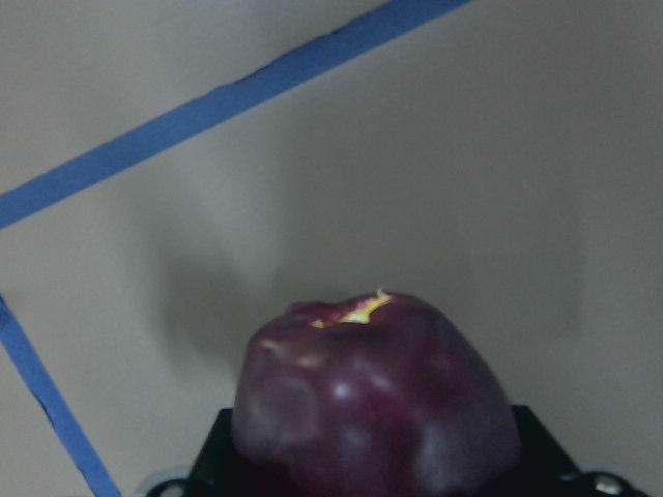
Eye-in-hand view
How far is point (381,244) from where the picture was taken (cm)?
15.1 cm, roughly.

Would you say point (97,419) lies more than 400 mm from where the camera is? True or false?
false

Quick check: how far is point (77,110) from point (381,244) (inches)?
About 4.0 in apart.

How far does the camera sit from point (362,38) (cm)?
That's 13.8 cm.

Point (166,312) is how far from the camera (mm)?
It's roughly 159 mm from the lens.

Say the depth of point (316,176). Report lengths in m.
Point (316,176) sits about 0.147 m away.

